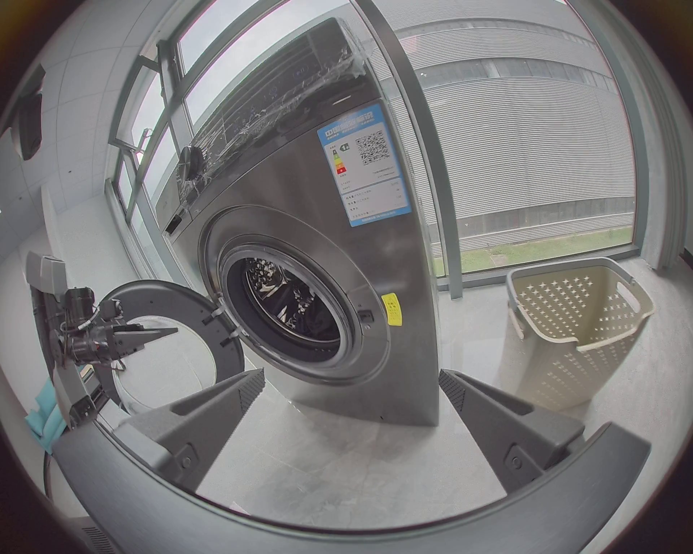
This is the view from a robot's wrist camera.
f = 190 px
* **range the surface at 273,127 to the surface at 449,127:** 79.1 cm
* **camera range to the surface at 424,155:** 62.8 cm
* **the surface at 449,127 camera depth:** 58.1 cm
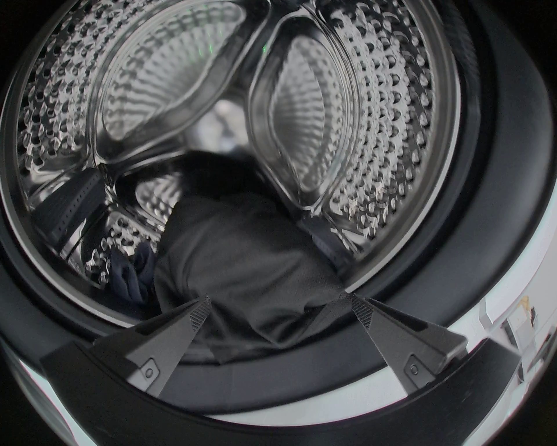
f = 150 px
* **range the surface at 180,189 to the surface at 207,113:** 14.1 cm
* **camera range to the surface at 215,161:** 22.7 cm
* **the surface at 180,189 camera depth:** 24.3 cm
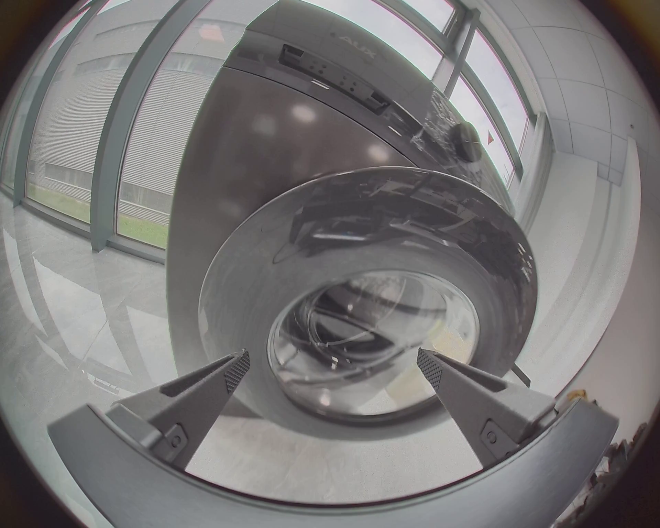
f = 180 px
* **range the surface at 249,206 to the surface at 212,275:** 7.8 cm
* **camera range to the surface at 249,206:** 16.5 cm
* **the surface at 480,172 camera depth:** 20.6 cm
